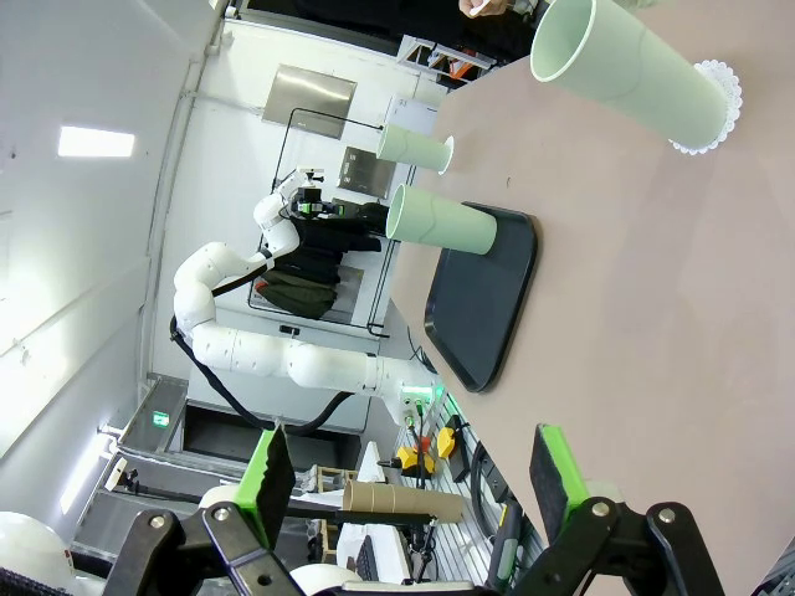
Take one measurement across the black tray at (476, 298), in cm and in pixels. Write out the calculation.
True size ≈ 26.4 cm
Edge pixels: (452, 369), (504, 210)
Size in pixels = √((504 − 452)² + (369 − 210)²) = 167 px
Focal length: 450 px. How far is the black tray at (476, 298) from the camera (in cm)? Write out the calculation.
Depth = focal length × true size / size in pixels = 450 × 26.4 / 167 = 71.1 cm
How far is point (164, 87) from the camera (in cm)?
319.1
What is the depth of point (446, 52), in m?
2.856
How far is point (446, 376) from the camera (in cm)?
76.2
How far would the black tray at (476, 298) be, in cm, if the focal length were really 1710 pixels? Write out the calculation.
Depth = focal length × true size / size in pixels = 1710 × 26.4 / 167 = 270.3 cm
